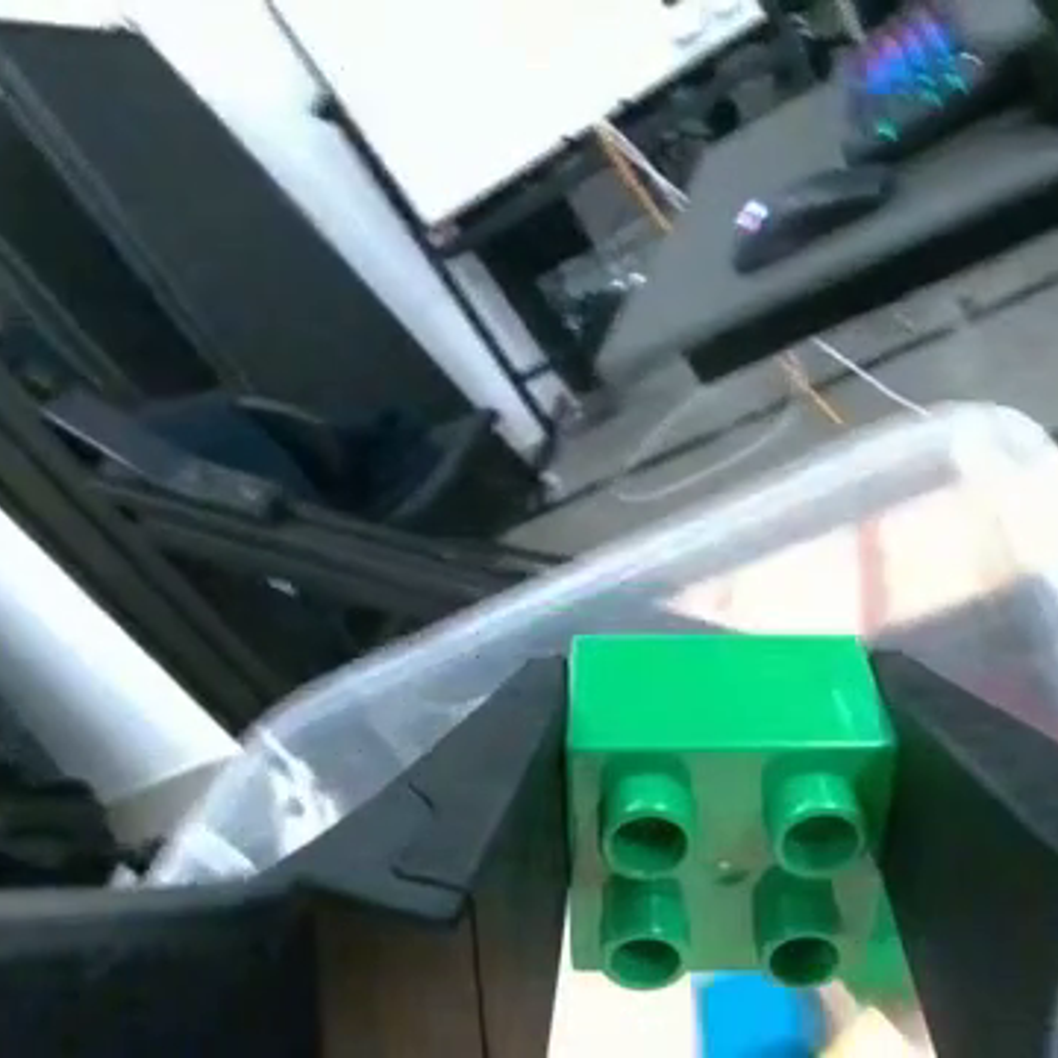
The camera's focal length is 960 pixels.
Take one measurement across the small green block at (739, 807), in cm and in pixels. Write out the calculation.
Actual size ≈ 3.6 cm
Endpoints: (739, 636), (739, 971)
Size in the image = 971 - 636 = 335 px
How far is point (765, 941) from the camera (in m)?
0.095
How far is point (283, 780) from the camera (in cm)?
32.5
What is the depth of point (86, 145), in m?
2.067
